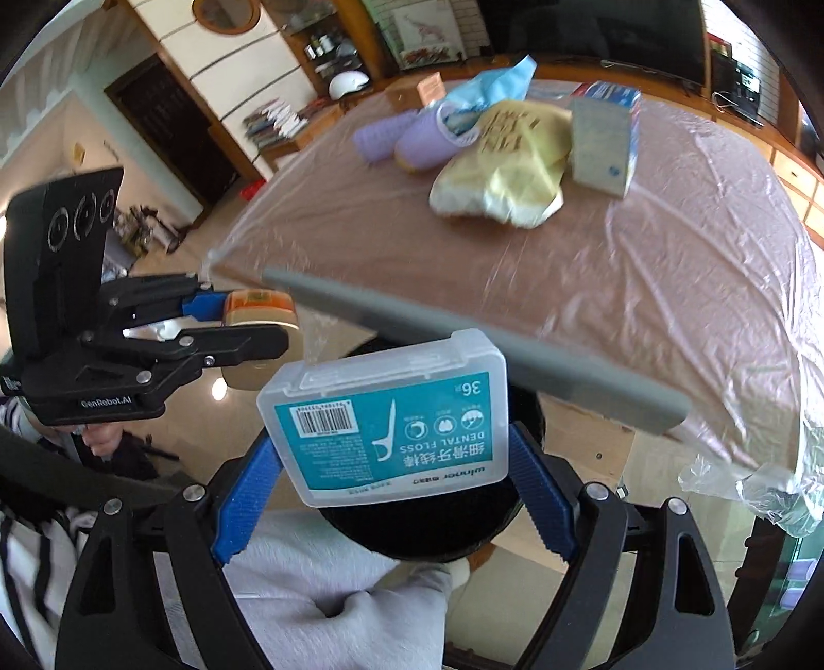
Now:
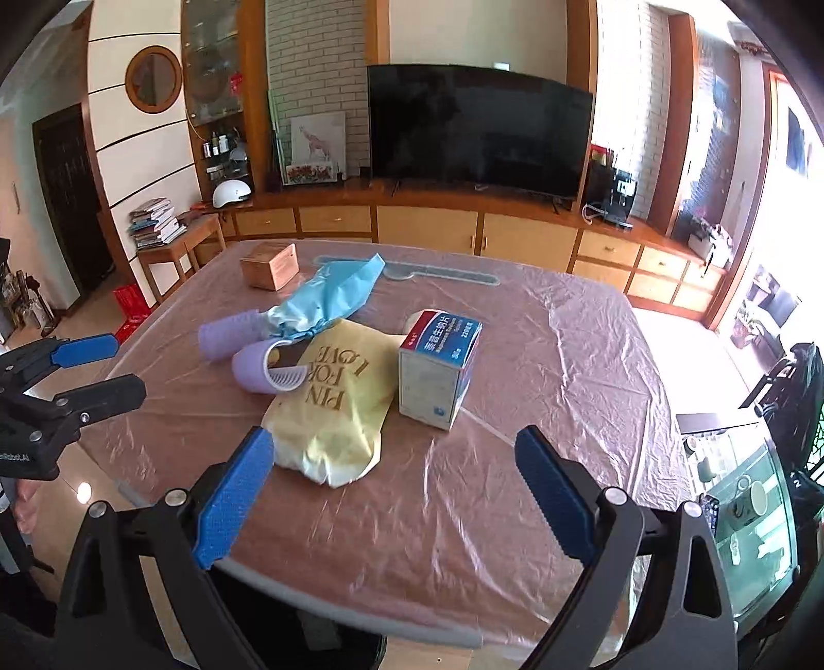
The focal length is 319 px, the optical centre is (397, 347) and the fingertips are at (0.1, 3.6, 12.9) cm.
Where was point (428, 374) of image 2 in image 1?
[602, 123]
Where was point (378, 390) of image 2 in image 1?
[553, 151]
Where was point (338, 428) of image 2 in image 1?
[520, 164]
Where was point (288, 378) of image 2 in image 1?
[462, 138]
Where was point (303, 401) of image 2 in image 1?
[479, 153]
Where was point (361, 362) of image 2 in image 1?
[534, 118]
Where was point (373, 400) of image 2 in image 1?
[548, 159]
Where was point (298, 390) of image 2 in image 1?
[474, 144]
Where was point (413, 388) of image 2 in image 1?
[588, 143]
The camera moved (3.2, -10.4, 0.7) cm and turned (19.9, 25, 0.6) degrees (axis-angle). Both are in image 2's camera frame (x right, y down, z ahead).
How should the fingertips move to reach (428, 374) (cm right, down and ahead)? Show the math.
Match in image 1: (602, 123)
Lens distortion: too large to triangulate
Depth ≈ 21.4 cm
Right of the camera = (x − centre x) × depth / focal length = (428 − 397) × 21.4 / 319 = 2.1 cm
Down from the camera = (y − centre y) × depth / focal length = (374 − 347) × 21.4 / 319 = 1.8 cm
From the fingertips = (right, down, depth) − fingertips = (2.1, 1.8, 21.4) − (0.1, 3.6, 12.9) = (2.0, -1.8, 8.5) cm
Would the fingertips close on that exact spot? no
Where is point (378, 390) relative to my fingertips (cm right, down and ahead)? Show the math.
Match in image 1: (553, 151)
Lens distortion: too large to triangulate
Depth ≈ 23.4 cm
Right of the camera = (x − centre x) × depth / focal length = (378 − 397) × 23.4 / 319 = -1.4 cm
Down from the camera = (y − centre y) × depth / focal length = (390 − 347) × 23.4 / 319 = 3.2 cm
From the fingertips = (right, down, depth) − fingertips = (-1.4, 3.2, 23.4) − (0.1, 3.6, 12.9) = (-1.5, -0.4, 10.5) cm
Would the fingertips close on that exact spot? no
